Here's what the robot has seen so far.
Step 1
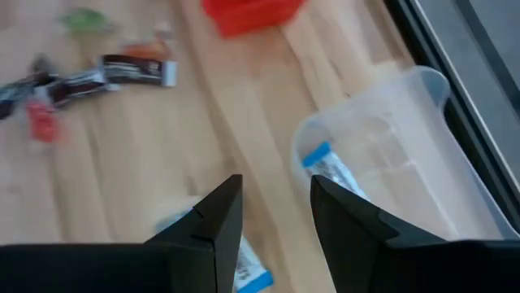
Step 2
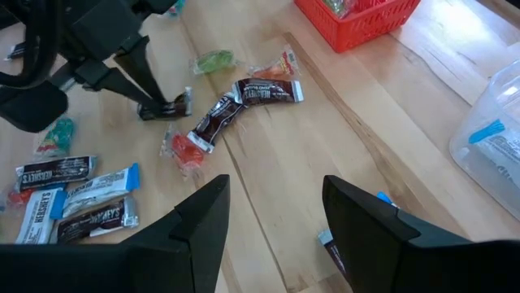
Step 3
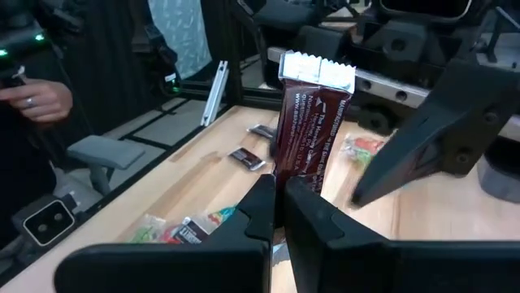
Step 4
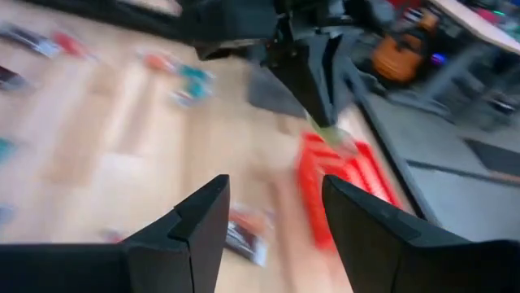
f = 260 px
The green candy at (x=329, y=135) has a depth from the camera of 9 in.
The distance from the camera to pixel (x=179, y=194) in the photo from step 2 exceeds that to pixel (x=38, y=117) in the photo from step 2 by 2 in.
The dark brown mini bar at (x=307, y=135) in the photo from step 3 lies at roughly 4 in from the camera.
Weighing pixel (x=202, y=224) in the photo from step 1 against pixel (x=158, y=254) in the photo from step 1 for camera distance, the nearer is pixel (x=158, y=254) in the photo from step 1.
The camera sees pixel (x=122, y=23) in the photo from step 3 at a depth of 86 in.
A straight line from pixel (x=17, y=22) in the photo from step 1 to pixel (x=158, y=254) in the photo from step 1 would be 15 in long.
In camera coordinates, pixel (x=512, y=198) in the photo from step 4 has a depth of 87 in.
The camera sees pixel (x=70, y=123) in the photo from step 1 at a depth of 10 in.
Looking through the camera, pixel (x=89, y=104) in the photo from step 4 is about 13 in away.
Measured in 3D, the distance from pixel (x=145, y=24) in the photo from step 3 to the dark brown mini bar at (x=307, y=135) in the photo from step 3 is 31 in.
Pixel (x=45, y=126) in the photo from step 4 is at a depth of 12 in.
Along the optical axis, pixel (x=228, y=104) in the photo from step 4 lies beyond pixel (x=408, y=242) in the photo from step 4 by 15 in.
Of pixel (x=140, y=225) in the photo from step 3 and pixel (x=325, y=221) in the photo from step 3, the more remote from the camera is pixel (x=140, y=225) in the photo from step 3.
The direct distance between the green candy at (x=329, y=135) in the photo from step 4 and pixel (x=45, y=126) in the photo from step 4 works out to 12 in.
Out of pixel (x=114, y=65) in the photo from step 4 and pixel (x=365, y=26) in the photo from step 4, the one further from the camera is pixel (x=114, y=65) in the photo from step 4.
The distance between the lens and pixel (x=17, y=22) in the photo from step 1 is 11 in.
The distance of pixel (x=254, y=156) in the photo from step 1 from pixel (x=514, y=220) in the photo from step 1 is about 10 in.
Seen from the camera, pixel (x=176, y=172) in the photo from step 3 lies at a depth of 17 in.
